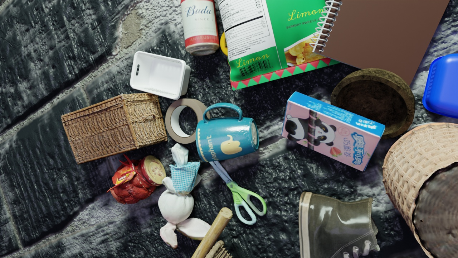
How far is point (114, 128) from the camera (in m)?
0.67
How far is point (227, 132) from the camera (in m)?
0.58
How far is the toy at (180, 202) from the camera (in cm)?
68.3
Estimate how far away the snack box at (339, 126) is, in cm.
54.9
